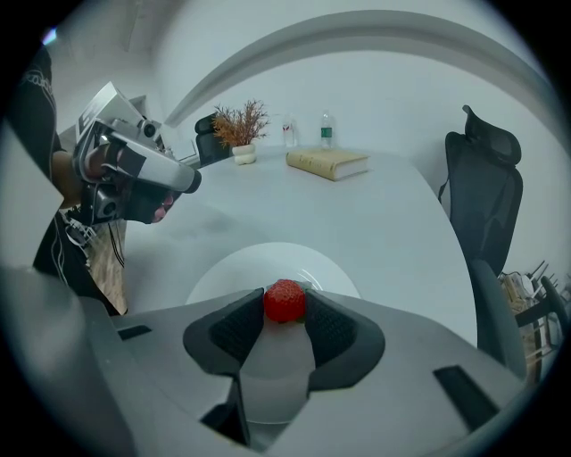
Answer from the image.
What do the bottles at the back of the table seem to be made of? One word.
Plastic
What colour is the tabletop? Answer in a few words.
White
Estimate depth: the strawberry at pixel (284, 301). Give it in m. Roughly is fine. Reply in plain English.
Maybe 0.10 m.
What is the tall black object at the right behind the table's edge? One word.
Chair
